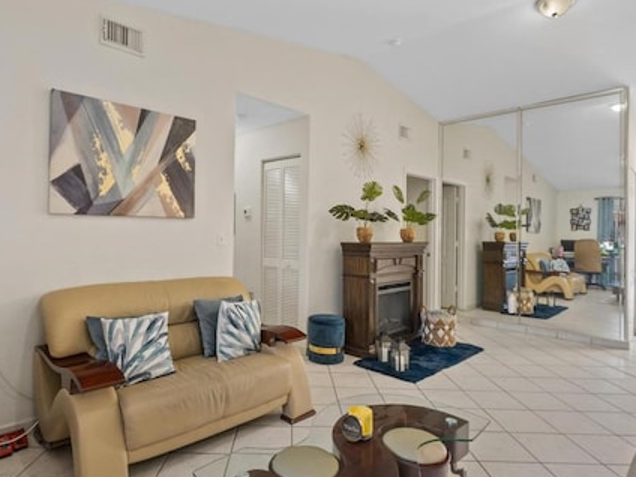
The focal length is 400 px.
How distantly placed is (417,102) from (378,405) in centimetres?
452

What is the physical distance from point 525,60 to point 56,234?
187 inches

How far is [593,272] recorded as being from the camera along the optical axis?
4997mm

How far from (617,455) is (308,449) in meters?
1.96

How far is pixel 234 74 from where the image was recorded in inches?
136

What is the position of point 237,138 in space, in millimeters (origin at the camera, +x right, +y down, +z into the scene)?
(-1049, -1282, 5033)

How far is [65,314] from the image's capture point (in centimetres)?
221

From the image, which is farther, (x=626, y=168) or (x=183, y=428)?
(x=626, y=168)

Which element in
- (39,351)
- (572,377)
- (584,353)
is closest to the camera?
(39,351)

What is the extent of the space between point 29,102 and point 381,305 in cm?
360

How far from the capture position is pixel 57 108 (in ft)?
7.93

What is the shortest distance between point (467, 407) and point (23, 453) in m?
2.89

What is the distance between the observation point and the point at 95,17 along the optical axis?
2.60 meters

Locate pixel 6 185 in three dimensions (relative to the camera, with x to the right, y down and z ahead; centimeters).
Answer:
(-190, -33, 227)

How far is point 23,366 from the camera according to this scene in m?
2.35

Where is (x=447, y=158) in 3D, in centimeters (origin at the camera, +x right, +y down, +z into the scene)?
(188, -120, 614)

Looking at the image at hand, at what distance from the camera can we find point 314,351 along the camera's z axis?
396 centimetres

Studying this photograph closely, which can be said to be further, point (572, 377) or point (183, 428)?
point (572, 377)

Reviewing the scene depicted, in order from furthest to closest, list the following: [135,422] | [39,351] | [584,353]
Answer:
[584,353]
[39,351]
[135,422]

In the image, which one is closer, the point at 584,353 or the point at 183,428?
the point at 183,428

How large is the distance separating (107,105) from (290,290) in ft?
8.52

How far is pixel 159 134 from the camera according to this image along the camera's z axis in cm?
291

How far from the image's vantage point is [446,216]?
6265 mm
